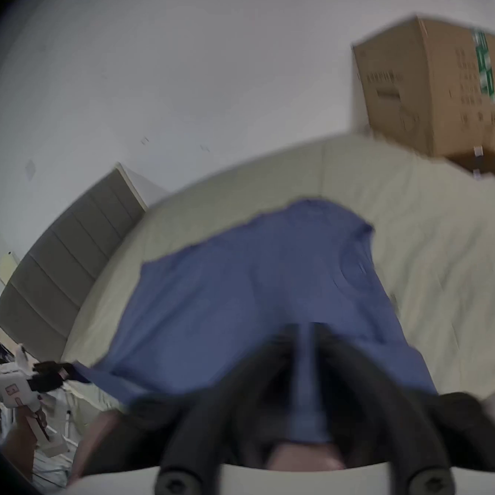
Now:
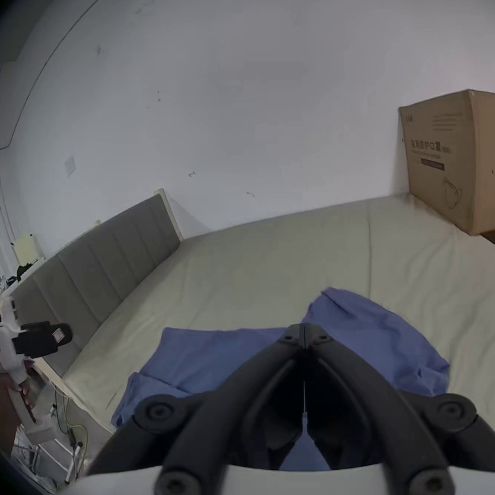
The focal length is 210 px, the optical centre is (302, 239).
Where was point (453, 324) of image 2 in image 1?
[409, 243]
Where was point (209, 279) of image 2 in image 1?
[167, 237]
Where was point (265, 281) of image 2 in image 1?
[216, 226]
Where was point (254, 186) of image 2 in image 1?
[207, 140]
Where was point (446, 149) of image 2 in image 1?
[400, 78]
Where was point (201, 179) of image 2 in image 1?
[155, 143]
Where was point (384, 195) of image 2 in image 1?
[342, 131]
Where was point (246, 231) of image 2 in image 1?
[204, 186]
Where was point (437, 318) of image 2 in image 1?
[390, 238]
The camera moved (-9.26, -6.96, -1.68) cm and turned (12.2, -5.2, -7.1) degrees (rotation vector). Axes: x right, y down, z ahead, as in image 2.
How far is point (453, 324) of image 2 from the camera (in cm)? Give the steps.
In image 1: (409, 243)
Lens distortion: too large to triangulate
Depth ≈ 34.1 cm
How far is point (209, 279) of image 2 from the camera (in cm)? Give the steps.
In image 1: (167, 237)
Lens distortion: too large to triangulate
Depth ≈ 73.2 cm
